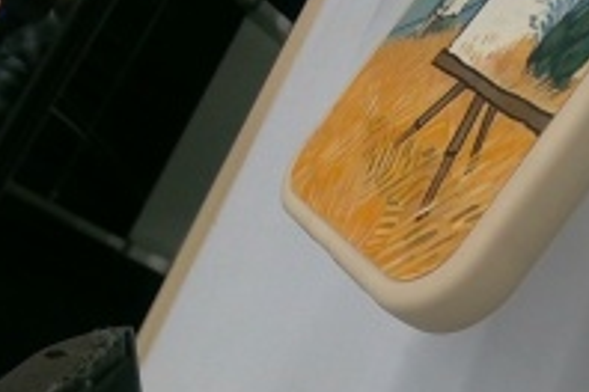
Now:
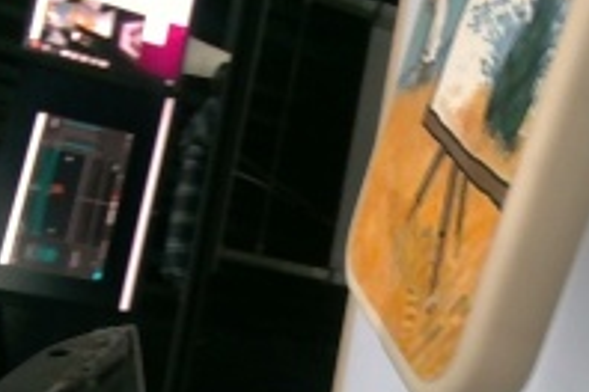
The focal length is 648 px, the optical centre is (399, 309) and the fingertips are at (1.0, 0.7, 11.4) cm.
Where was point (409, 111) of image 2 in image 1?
[410, 53]
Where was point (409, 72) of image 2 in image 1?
[413, 22]
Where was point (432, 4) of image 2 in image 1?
out of view
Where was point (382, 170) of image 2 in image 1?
[358, 102]
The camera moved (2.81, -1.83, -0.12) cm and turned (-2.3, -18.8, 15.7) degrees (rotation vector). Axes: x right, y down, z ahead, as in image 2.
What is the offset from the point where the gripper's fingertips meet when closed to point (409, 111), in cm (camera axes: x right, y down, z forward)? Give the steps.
Same point in image 1: (410, 53)
Lens distortion: small
Corrected for the turn = (410, 53) rotated by (2.3, 18.8, -15.7) degrees = (551, -12)
Disparity in x = 551 - 409 = 142 px
Pixels from centre = 551 - 399 = 152 px
Depth = (focal length · move right - pixels from centre · move ahead) / disparity = (648 · 2.81 - 152 · (-0.12)) / 142 = (1820.88 - (-18.24)) / 142 = 1839.12 / 142 = 13.0 cm
Right of the camera = (x - centre x) · depth / focal length = (409 - 399) · 13.0 / 648 = 0.2 cm
Down from the camera = (y - centre y) · depth / focal length = (111 - 309) · 13.0 / 648 = -4.0 cm
From the fingertips = (right, down, depth) - fingertips = (0.2, -4.0, 13.0) - (1.0, 0.7, 11.4) = (-0.8, -4.7, 1.6) cm
Is that point where the fingertips would close? no
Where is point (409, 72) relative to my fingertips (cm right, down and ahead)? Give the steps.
Same point in image 1: (413, 22)
Lens distortion: small
Corrected for the turn = (413, 22) rotated by (2.3, 18.8, -15.7) degrees = (545, -45)
Disparity in x = 545 - 409 = 136 px
Pixels from centre = 545 - 399 = 146 px
Depth = (focal length · move right - pixels from centre · move ahead) / disparity = (648 · 2.81 - 146 · (-0.12)) / 136 = (1820.88 - (-17.52)) / 136 = 1838.4 / 136 = 13.5 cm
Right of the camera = (x - centre x) · depth / focal length = (409 - 399) · 13.5 / 648 = 0.2 cm
Down from the camera = (y - centre y) · depth / focal length = (72 - 309) · 13.5 / 648 = -4.9 cm
From the fingertips = (right, down, depth) - fingertips = (0.2, -4.9, 13.5) - (1.0, 0.7, 11.4) = (-0.8, -5.6, 2.1) cm
Is that point where the fingertips would close? no
